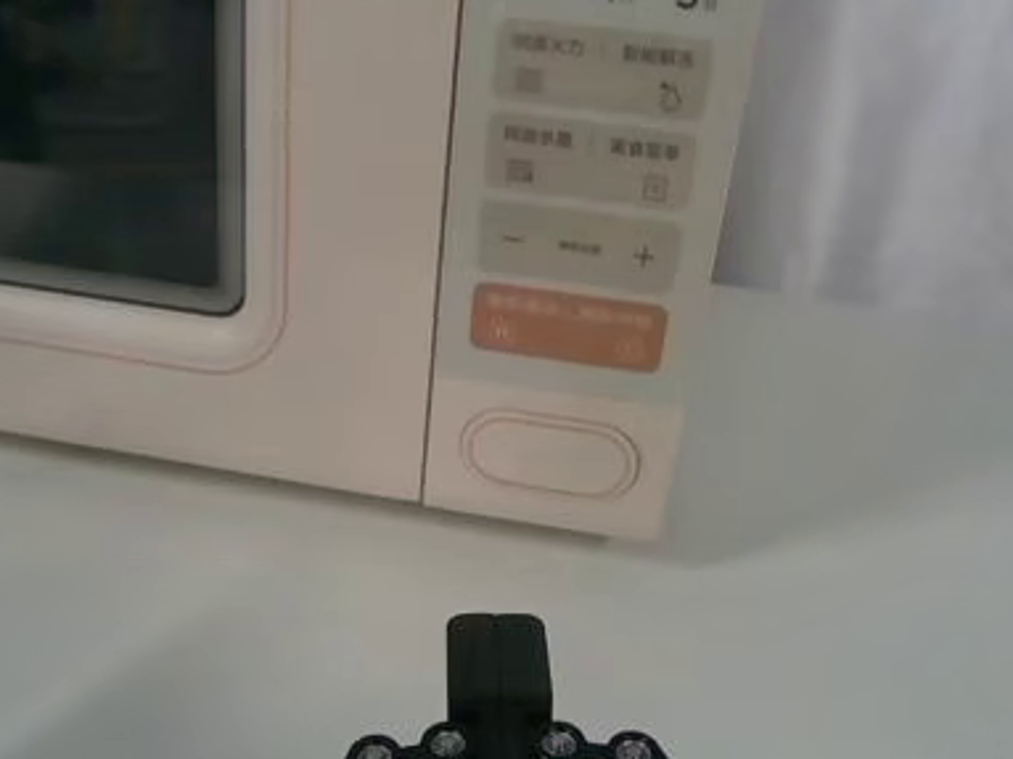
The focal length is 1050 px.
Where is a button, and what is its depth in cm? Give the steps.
Position in the image: (517, 448)
Edge pixels: (462, 442), (638, 465)
Apparent size = √((638 - 462)² + (465 - 442)²) = 177 px
True size ≈ 5.6 cm
Distance = focal length × true size / apparent size = 1050 × 5.6 / 177 = 33.2 cm
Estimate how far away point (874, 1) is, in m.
0.590
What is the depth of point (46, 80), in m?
0.319
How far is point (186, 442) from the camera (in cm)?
35.9
